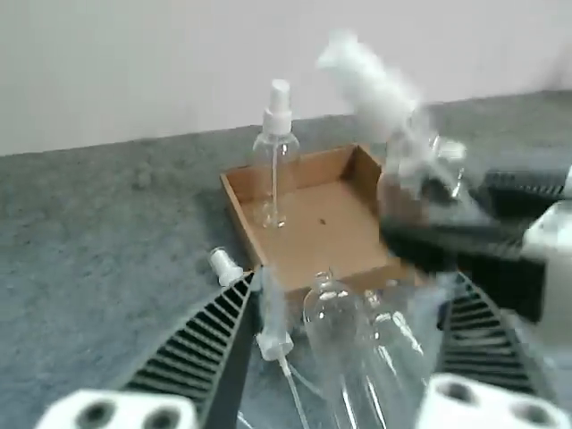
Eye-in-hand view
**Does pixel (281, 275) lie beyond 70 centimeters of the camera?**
No.

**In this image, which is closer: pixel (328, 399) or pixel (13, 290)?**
Pixel (328, 399).

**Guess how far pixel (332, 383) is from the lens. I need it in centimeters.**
27.9 centimeters.

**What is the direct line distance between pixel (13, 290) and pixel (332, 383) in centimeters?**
26.2 centimeters.

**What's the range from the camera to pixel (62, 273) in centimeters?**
33.9 centimeters.

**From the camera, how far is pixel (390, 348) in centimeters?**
29.9 centimeters.

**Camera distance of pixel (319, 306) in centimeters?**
31.7 centimeters.

